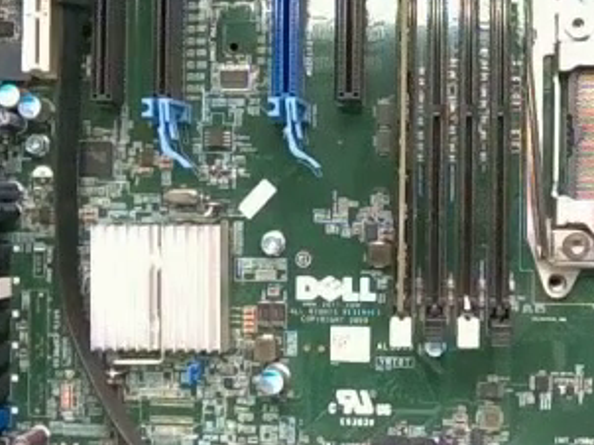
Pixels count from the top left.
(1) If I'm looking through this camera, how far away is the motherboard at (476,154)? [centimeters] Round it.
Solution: Somewhere near 25 centimeters.
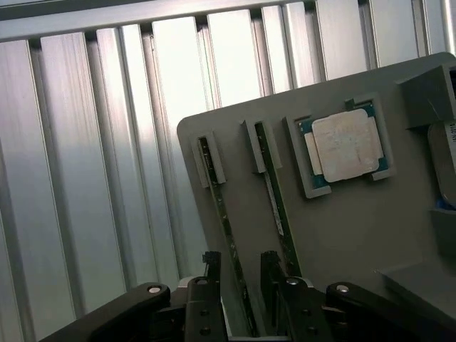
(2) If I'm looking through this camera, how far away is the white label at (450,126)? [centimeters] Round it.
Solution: Somewhere near 17 centimeters.
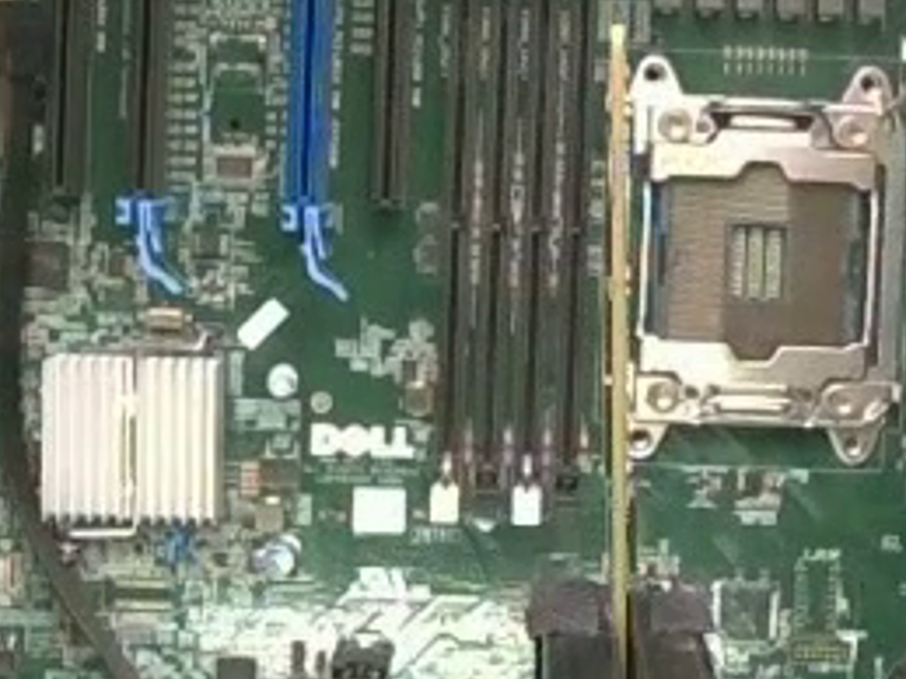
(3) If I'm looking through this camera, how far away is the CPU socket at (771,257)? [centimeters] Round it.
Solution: Somewhere near 36 centimeters.
